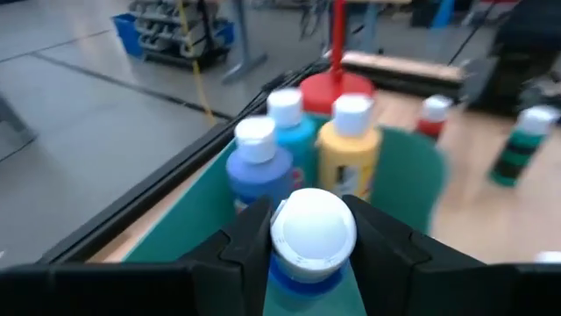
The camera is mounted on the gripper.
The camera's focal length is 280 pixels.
A grasp on the cap @ x=254, y=131 requires a jaw opening of about 26 mm.
A ruler laid along the teal bottle @ x=536, y=118 would read about 103 mm.
Measured from the camera, the cap @ x=254, y=131 is 193 mm away.
When the yellow bottle @ x=349, y=140 and the teal bottle @ x=536, y=118 are compared by camera distance, the farther is the teal bottle.
